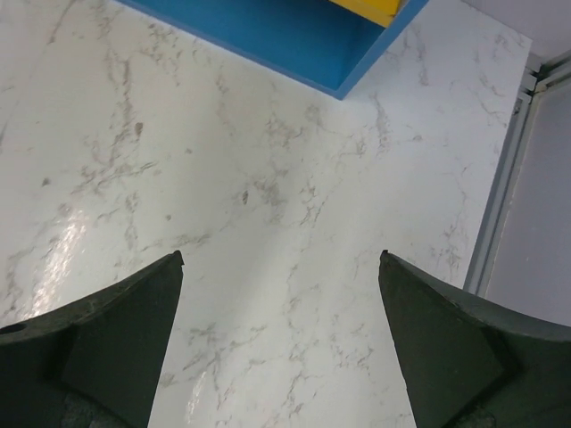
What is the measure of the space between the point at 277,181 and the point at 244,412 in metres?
0.240

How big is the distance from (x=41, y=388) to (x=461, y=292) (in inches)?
4.08

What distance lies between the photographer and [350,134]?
39.8 cm

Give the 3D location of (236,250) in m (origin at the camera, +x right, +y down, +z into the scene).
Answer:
(-0.049, 0.037, 0.363)

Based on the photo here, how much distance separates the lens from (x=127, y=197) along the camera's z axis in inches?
13.63

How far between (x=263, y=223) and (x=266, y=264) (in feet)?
0.142

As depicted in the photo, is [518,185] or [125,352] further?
[518,185]

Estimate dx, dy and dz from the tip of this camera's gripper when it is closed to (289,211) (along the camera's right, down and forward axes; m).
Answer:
(0.008, -0.024, 0.228)

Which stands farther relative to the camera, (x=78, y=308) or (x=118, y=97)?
(x=118, y=97)

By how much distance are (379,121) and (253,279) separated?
231mm

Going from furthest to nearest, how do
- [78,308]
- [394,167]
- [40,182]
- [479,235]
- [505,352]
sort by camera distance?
[479,235], [394,167], [40,182], [78,308], [505,352]

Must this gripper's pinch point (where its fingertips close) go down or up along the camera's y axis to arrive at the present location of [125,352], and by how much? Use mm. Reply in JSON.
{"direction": "down", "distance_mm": 18}

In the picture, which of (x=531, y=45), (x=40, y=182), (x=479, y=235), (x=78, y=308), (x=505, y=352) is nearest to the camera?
(x=505, y=352)

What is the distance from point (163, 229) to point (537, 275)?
1.398ft

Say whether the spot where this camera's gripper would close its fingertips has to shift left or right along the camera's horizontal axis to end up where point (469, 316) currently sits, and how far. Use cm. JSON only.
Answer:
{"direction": "right", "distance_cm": 4.6}

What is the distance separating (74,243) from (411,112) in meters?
0.394

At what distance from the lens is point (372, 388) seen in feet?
1.242

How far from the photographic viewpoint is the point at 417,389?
0.357 ft

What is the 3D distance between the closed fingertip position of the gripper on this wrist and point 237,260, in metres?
0.220

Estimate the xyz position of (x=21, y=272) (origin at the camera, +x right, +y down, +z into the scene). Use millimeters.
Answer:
(-245, 54, 323)

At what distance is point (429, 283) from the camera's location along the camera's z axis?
0.108m

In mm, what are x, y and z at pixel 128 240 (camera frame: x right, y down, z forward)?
(-153, 25, 343)

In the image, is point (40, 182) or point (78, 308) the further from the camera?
point (40, 182)

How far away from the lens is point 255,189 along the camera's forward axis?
0.372 meters

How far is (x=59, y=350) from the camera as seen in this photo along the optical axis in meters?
0.069

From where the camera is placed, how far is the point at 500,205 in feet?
1.512

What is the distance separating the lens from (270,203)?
14.71 inches
